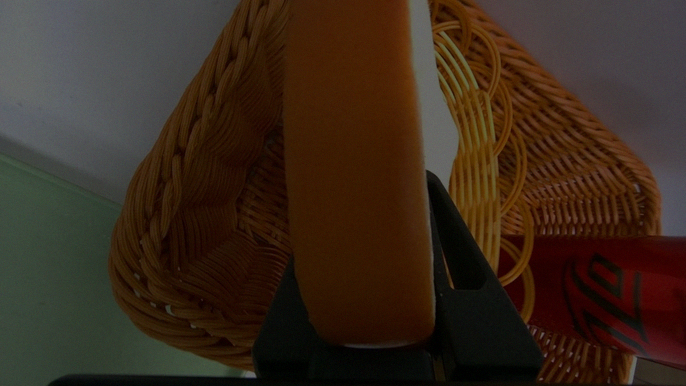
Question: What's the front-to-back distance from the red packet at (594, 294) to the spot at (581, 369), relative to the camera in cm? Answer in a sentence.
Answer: How much farther the spot at (581, 369) is than the red packet at (594, 294) from the camera: 6.7 centimeters.

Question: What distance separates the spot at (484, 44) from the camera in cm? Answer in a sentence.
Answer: Measured from the camera, the spot at (484, 44) is 18.6 centimeters away.

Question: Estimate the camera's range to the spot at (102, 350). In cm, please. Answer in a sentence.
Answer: The z-distance from the camera to the spot at (102, 350) is 17.6 centimeters.

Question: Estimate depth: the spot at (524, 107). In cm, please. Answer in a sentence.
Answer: The range from the camera to the spot at (524, 107) is 21.6 centimeters.

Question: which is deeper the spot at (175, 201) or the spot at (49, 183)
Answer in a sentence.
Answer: In this photo, of the spot at (175, 201) and the spot at (49, 183), the more distant one is the spot at (49, 183).

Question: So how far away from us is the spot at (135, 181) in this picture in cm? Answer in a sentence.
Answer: The photo places the spot at (135, 181) at a depth of 11.5 centimeters.

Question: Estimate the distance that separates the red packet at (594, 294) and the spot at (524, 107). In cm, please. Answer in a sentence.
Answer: A string stretched from the red packet at (594, 294) to the spot at (524, 107) would measure 11.5 centimeters.

